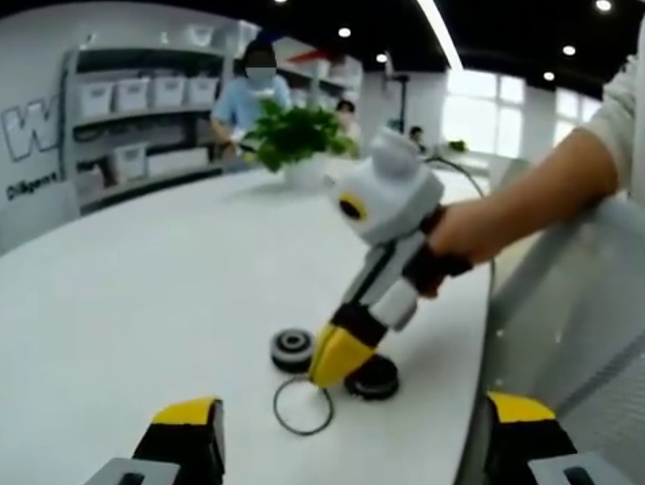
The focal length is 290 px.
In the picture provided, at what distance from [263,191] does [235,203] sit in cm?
17.8

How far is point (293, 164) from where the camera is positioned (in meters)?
0.901

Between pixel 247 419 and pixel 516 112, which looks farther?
pixel 516 112

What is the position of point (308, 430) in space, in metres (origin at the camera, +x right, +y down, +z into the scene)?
(-0.013, 0.132, 0.172)

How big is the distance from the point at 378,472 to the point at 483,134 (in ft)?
15.801

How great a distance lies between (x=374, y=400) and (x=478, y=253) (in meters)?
0.154

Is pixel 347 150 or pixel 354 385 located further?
pixel 347 150

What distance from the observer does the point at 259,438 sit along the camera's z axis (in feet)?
0.538

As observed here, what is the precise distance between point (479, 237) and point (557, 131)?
4898 mm

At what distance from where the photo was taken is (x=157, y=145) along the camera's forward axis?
2299 mm

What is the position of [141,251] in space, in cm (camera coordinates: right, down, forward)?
(-35.0, 1.1, 47.2)

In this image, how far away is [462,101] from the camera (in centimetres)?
387.1

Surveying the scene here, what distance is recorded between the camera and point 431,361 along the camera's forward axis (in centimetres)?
23.4

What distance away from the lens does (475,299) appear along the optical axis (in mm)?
331

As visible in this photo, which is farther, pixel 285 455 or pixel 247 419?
pixel 247 419

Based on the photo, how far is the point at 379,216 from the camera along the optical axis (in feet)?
0.682

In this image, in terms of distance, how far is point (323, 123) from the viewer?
85.7 cm

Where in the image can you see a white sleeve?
(614,119)
